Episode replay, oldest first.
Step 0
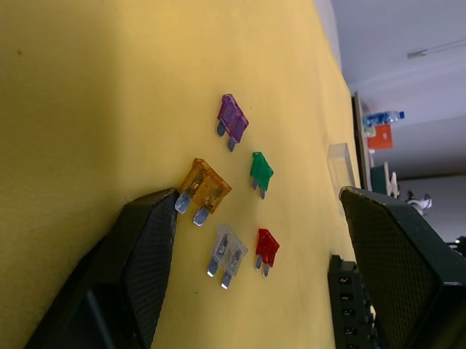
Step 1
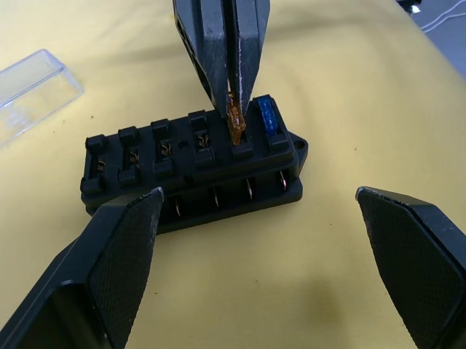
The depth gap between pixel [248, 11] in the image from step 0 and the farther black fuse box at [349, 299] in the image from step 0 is 0.102 metres.
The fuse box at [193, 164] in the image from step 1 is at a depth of 0.121 metres.
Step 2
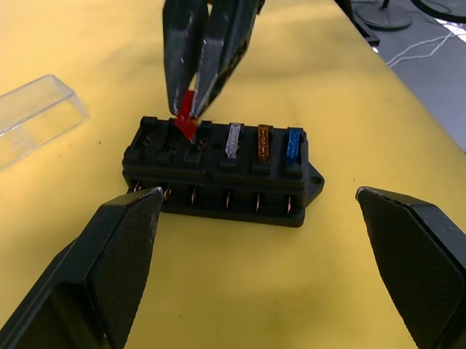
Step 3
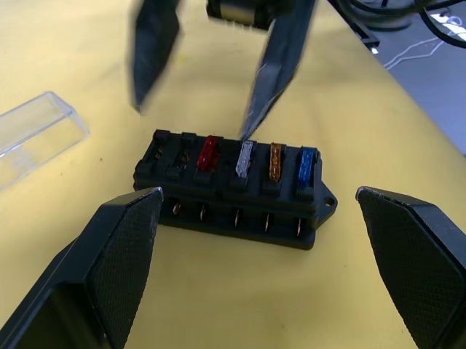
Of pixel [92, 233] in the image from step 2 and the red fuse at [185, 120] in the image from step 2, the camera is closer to pixel [92, 233] in the image from step 2.
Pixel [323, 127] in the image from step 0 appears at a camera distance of 0.339 metres.
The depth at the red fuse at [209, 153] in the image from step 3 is 0.147 metres.
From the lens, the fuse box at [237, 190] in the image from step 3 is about 0.136 metres away.
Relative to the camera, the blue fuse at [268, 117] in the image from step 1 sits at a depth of 0.123 metres.
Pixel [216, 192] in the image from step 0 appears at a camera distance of 0.111 metres.
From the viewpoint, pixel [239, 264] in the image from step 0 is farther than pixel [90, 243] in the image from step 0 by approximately 0.057 metres.
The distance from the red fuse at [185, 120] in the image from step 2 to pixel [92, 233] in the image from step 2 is 0.076 metres.
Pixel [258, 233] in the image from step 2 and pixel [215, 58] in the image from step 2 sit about 0.086 metres from each other.
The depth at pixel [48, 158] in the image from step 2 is 0.180 metres.
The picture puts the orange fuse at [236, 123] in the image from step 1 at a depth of 0.118 metres.
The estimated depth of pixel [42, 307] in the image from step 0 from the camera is 0.057 metres.
